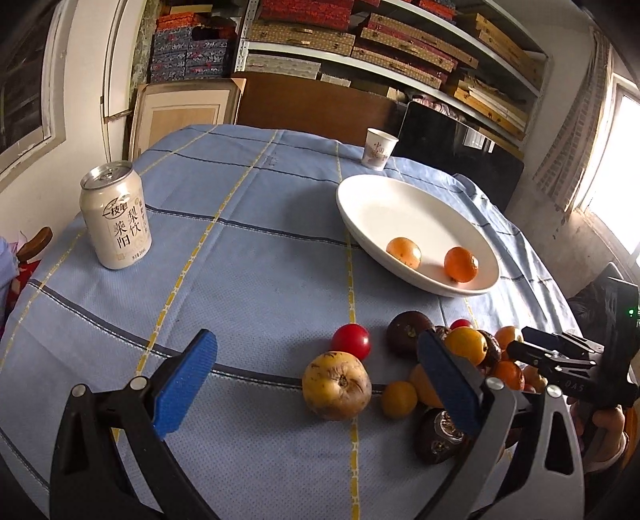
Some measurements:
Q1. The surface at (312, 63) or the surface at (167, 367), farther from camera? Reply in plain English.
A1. I'd go with the surface at (312, 63).

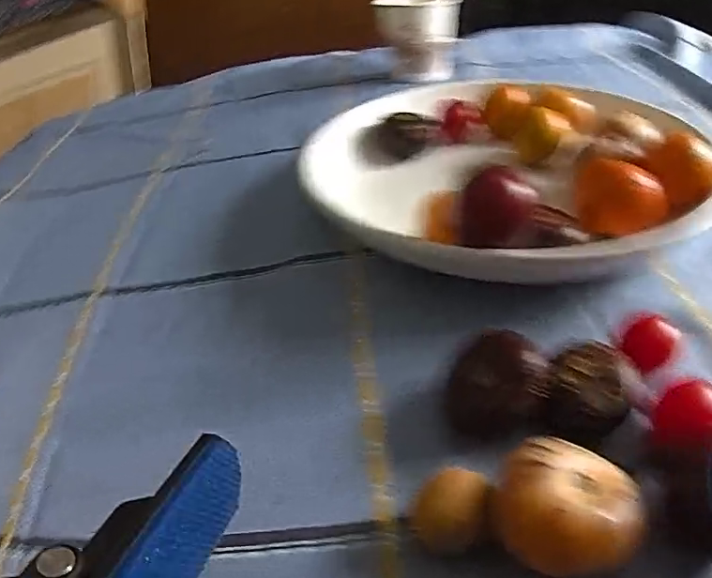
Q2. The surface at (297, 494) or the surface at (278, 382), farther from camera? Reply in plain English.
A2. I'd go with the surface at (278, 382).

